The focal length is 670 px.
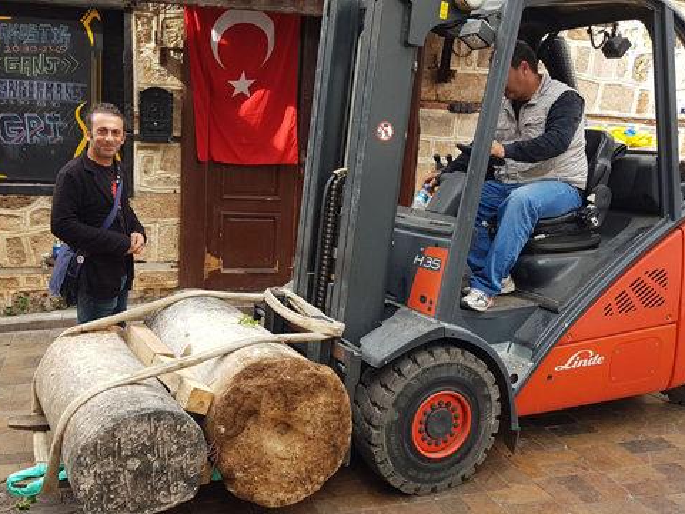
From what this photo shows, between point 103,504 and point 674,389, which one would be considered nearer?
point 103,504

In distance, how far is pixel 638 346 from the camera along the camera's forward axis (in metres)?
4.05

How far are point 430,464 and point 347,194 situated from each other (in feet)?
4.73

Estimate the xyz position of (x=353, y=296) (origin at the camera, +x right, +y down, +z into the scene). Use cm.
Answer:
(5, 20, 347)

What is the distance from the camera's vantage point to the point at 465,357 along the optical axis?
3.43 meters

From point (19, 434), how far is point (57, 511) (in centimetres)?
126

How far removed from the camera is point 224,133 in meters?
6.54

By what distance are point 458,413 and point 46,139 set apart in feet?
15.7

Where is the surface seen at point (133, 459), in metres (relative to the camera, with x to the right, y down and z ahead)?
(-0.84, 0.81, 2.64)

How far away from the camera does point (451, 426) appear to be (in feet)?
11.4

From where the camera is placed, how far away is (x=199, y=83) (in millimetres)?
6306

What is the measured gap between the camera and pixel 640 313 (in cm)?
401

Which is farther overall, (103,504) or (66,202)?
(66,202)

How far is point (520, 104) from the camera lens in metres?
4.14

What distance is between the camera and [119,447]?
102 inches

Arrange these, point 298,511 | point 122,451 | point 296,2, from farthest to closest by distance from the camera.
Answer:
point 296,2
point 298,511
point 122,451

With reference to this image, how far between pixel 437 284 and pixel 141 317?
170cm

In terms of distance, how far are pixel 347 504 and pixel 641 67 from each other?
682cm

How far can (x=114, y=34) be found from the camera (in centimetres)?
625

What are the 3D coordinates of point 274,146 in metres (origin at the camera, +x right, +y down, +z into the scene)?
(-0.69, -1.12, 6.72)

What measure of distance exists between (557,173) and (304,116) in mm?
3408

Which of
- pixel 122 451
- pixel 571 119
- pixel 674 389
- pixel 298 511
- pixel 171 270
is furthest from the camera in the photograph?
pixel 171 270

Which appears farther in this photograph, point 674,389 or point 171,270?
point 171,270
